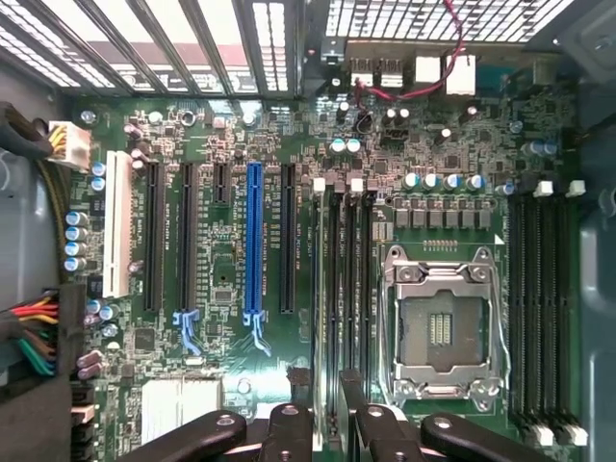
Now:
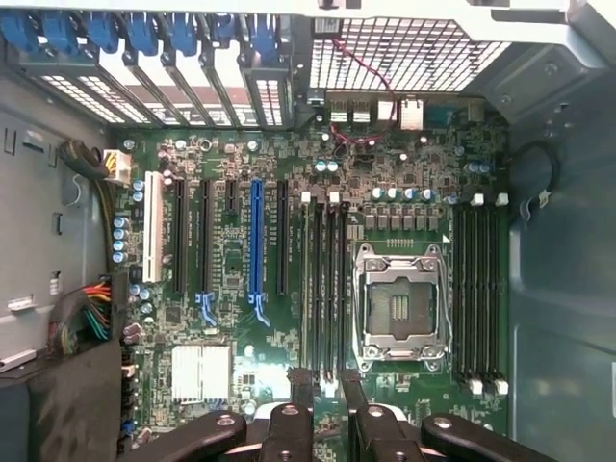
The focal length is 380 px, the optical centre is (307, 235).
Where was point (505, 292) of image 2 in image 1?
[577, 309]
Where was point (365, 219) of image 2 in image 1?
[395, 215]
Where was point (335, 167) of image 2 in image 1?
[356, 147]
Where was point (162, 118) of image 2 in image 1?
[131, 84]
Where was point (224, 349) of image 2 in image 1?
[212, 384]
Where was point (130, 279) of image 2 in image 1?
[88, 293]
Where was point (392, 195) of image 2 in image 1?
[430, 183]
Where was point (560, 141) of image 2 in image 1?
out of view
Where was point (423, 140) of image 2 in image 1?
[472, 110]
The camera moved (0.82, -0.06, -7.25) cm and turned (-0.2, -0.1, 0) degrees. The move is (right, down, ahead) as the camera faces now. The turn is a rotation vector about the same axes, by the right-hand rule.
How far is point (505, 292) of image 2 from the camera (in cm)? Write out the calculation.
Match in image 1: (577, 309)
Lens distortion: small
With the camera's turn undone = (577, 309) rotated by (0.2, 0.1, 0) degrees = (578, 308)
Parallax in x = 578 - 505 = 73 px
Pixels from centre = 578 - 307 = 271 px
Depth = (focal length × move right - pixels from centre × move ahead) / parallax = (380 × 0.82 - 271 × (-7.25)) / 73 = (311.6 - (-1964.75)) / 73 = 2276.35 / 73 = 31.2 cm
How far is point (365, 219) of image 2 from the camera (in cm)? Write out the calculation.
Match in image 1: (395, 215)
Lens distortion: small
With the camera's turn undone = (395, 215) rotated by (0.2, 0.1, 0) degrees = (396, 214)
Parallax in x = 396 - 365 = 31 px
Pixels from centre = 396 - 307 = 89 px
Depth = (focal length × move right - pixels from centre × move ahead) / parallax = (380 × 0.82 - 89 × (-7.25)) / 31 = (311.6 - (-645.25)) / 31 = 956.85 / 31 = 30.9 cm
